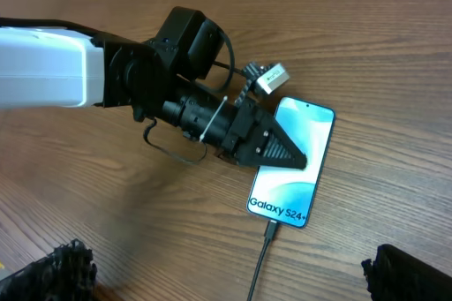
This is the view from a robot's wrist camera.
[request] Euclidean distance, fingertips → the phone? Answer in cm. Number only.
[reply] 27.3
